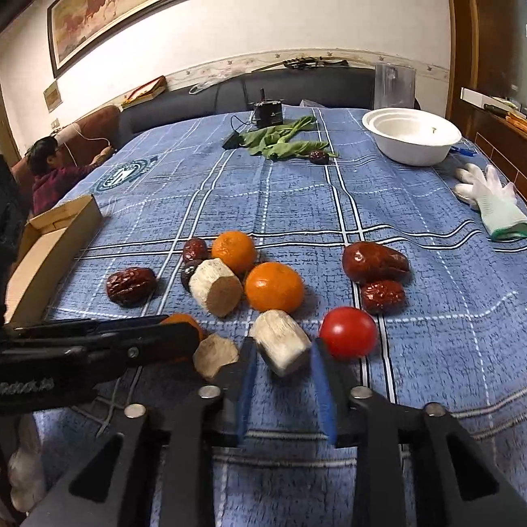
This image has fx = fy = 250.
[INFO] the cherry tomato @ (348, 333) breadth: 3.2 centimetres.
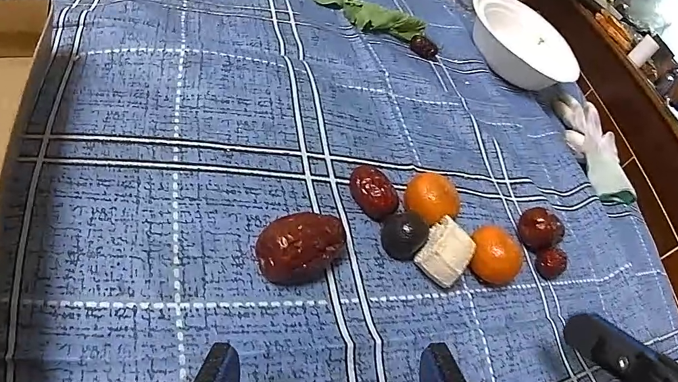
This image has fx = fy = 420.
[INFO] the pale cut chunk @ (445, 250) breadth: 3.1 centimetres.
